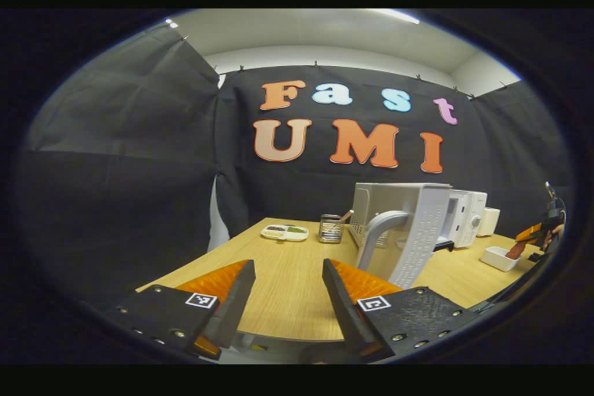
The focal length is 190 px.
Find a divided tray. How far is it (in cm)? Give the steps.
Location: (285, 232)
Endpoints: (261, 230), (308, 234)
Size in pixels = √((308 - 261)² + (234 - 230)²) = 47 px
Physical size ≈ 16.6 cm
Distance from the camera = focal length × physical size / size in pixels = 190 × 16.6 / 47 = 67.1 cm
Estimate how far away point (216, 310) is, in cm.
6.7
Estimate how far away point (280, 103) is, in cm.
99.1
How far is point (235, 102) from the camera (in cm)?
105.9
